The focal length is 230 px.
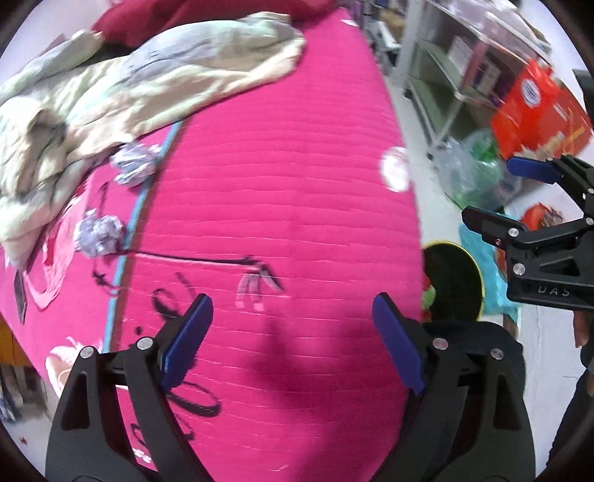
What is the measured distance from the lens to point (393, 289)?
195mm

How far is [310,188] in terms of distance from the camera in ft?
0.746

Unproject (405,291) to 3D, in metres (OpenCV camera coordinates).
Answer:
(0.110, 0.053, 0.197)

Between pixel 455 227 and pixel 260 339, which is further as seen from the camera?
pixel 455 227

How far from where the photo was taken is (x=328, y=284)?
0.195 meters

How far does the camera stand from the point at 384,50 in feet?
2.955

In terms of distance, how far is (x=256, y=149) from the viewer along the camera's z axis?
25.1 cm

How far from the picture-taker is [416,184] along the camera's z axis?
75.8cm

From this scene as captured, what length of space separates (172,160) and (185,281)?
0.547 feet

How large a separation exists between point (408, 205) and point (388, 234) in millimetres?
51

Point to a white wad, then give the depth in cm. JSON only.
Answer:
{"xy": [395, 169], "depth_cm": 24.1}

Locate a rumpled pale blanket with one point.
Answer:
[111,81]

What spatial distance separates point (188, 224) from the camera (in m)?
0.225

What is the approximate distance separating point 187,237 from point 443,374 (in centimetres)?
23.4

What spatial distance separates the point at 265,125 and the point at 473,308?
0.583m

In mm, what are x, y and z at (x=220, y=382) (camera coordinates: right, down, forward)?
(-63, 130, 167)

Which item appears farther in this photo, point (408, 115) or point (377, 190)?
point (408, 115)

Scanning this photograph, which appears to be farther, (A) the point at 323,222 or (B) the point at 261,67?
(B) the point at 261,67

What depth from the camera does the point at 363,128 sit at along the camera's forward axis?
0.256 meters
